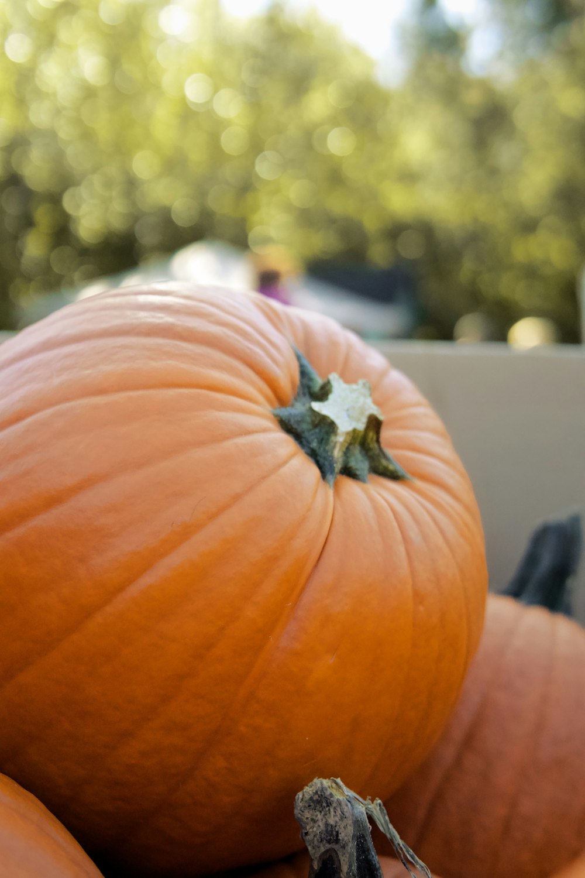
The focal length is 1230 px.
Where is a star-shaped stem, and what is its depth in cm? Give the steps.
Pixel: (337, 426)
Endpoints: (295, 350), (393, 479)
Apparent span = √((393 − 295)² + (479 − 350)²) = 162 px
Actual span ≈ 8.0 cm
Depth = focal length × actual span ÷ apparent span = 1230 × 8.0 ÷ 162 = 60.7 cm
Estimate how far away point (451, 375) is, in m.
0.796
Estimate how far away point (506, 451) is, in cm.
79.0
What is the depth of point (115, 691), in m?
0.569
